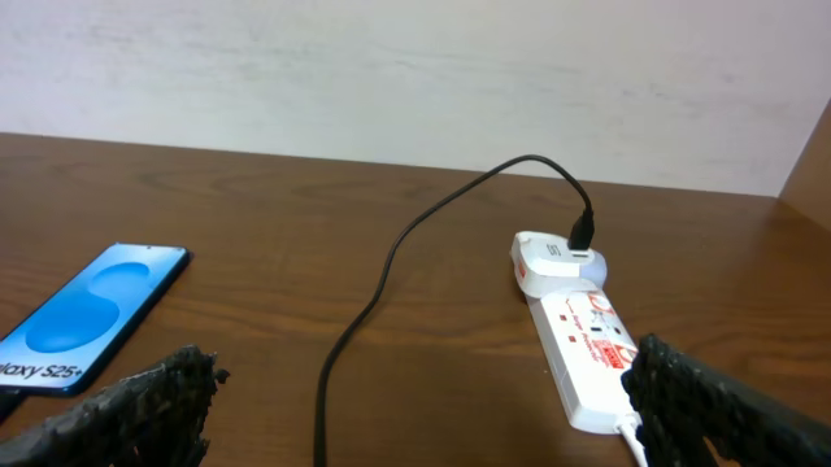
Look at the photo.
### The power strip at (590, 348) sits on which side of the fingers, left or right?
Right

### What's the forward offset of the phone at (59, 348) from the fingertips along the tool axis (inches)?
6 inches

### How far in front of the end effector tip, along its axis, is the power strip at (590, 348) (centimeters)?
16 centimeters

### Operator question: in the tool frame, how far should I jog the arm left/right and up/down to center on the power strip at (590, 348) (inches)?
Right by 5 inches and down by 5 inches

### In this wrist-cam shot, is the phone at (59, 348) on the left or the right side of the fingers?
Left

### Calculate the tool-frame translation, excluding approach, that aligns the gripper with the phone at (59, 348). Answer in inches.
Left by 9 inches and down by 5 inches

